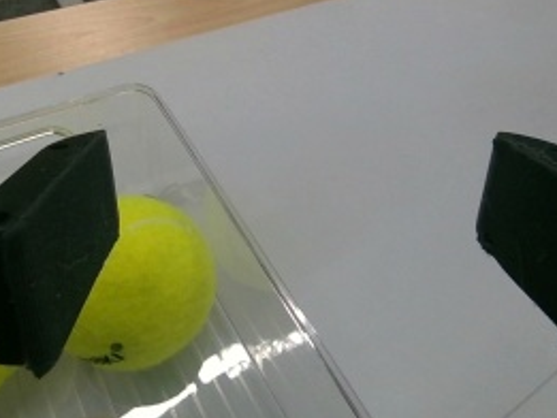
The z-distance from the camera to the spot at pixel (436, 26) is 15 inches.
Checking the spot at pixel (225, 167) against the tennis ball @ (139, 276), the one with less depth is the tennis ball @ (139, 276).
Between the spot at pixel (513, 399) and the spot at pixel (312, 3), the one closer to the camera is the spot at pixel (513, 399).
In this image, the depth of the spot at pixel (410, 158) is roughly 11 inches.
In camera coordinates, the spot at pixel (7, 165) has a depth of 10 inches.
